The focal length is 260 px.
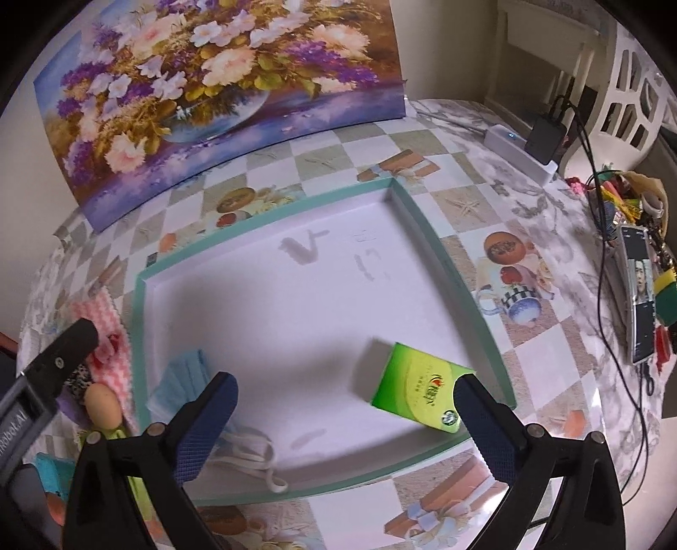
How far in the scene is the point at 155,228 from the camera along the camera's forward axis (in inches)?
11.31

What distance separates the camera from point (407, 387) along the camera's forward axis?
0.160 metres

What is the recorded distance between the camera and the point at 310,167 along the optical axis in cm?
29.2

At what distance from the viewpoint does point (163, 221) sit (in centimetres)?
29.1

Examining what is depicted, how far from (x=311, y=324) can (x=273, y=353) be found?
0.040 metres

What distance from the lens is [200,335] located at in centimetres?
21.4

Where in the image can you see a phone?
[642, 291]

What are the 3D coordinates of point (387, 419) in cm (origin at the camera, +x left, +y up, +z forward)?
(-3.3, -8.9, 17.5)

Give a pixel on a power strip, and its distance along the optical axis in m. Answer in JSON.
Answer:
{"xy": [521, 152], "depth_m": 0.257}

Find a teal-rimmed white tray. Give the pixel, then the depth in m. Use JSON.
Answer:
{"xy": [427, 225], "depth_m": 0.210}

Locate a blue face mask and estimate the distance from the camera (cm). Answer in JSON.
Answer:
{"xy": [181, 380], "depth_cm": 17.6}

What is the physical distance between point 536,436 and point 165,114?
47.6 cm

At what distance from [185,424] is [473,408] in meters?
0.103

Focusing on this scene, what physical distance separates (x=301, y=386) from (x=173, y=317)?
152 mm

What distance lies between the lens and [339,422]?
177 mm

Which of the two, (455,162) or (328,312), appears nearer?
(328,312)

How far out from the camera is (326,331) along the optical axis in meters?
0.206

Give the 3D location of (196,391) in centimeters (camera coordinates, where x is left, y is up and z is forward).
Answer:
(11.4, -7.3, 16.9)

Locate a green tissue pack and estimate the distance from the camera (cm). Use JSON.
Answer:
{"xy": [418, 394], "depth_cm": 15.8}

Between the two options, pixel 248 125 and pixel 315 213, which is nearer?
pixel 315 213

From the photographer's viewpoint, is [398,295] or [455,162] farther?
[455,162]

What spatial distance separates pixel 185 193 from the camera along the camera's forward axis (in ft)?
1.011
